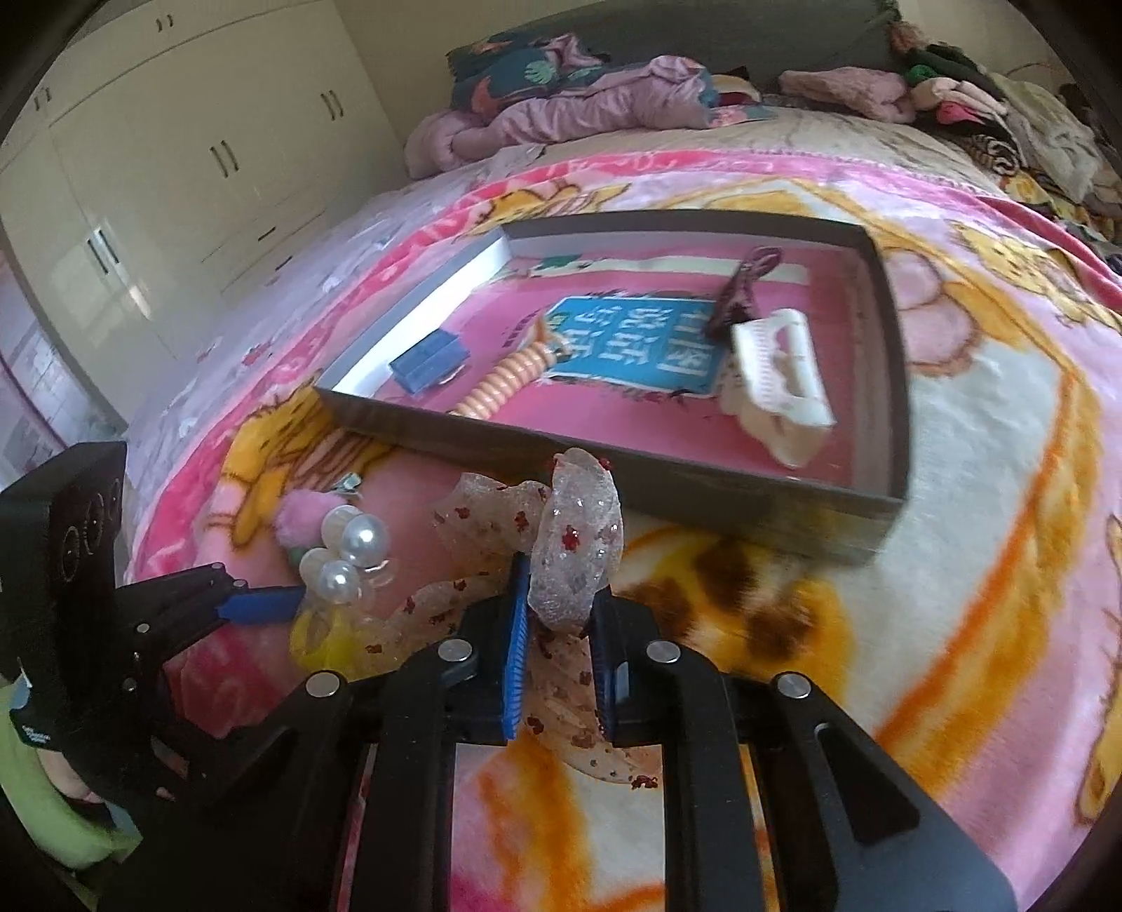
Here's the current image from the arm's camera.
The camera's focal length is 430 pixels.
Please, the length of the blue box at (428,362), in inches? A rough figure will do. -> Maybe 2 inches.
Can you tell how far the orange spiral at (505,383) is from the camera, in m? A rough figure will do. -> Estimated at 0.21 metres.
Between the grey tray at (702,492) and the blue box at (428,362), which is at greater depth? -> Probably the blue box.
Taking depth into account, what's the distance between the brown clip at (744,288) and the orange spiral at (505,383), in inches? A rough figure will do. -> About 5 inches.
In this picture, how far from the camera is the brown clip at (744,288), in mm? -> The depth is 190 millimetres.
